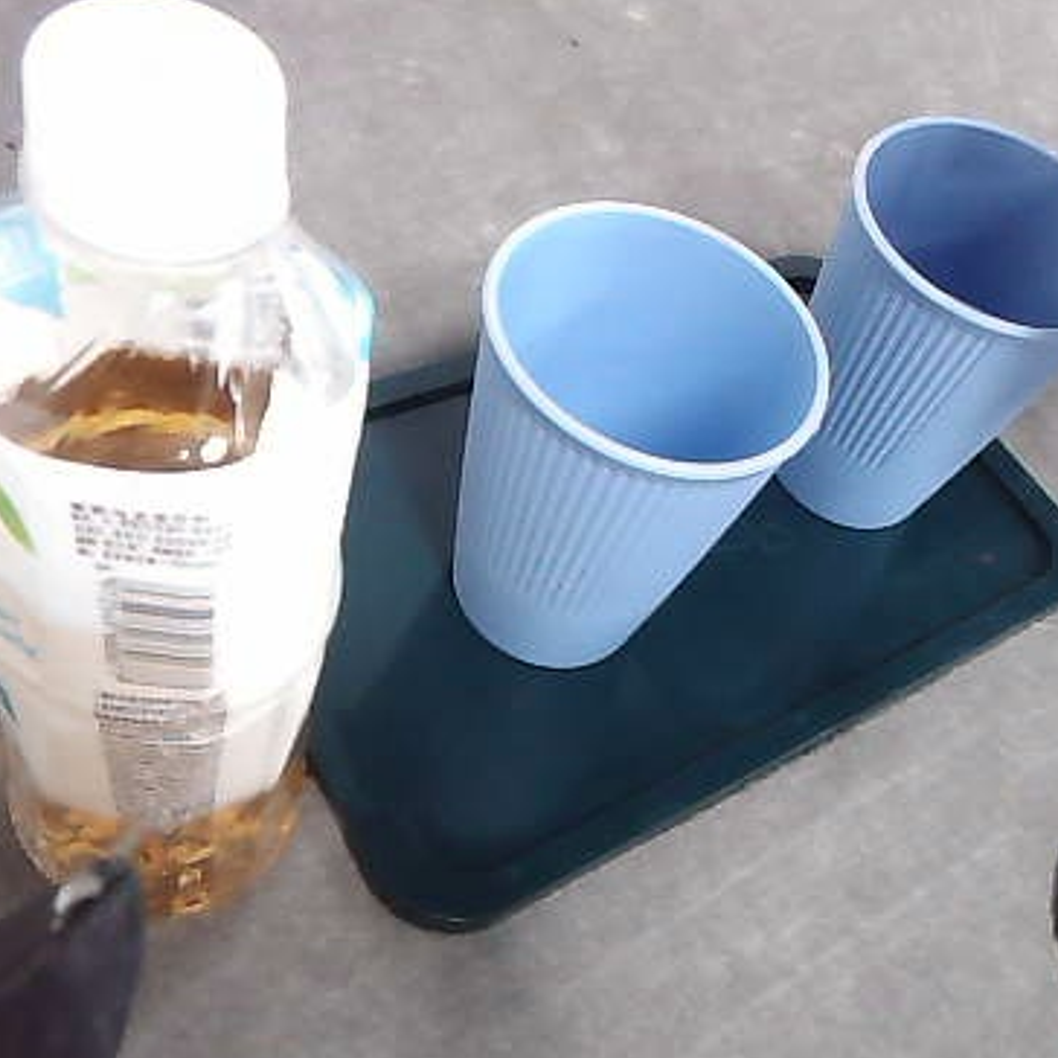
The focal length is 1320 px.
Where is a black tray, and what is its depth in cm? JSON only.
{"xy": [481, 774], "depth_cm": 34.7}
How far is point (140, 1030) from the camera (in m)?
0.296
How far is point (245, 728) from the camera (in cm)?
24.1
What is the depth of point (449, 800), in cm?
34.2
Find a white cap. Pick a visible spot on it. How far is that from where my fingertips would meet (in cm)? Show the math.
Where the fingertips would meet: at (614, 888), depth ≈ 12.3 cm
White cap: at (152, 91), depth ≈ 15.7 cm
Ahead = object depth - fingertip depth = 15.7 - 12.3 = 3.4 cm
Right of the fingertips ≈ -5.4 cm
Down from the fingertips ≈ -8.7 cm
Straight-line distance = √(ahead² + right² + down²) = √(3.4² + (-5.4)² + (-8.7)²) = 10.8 cm
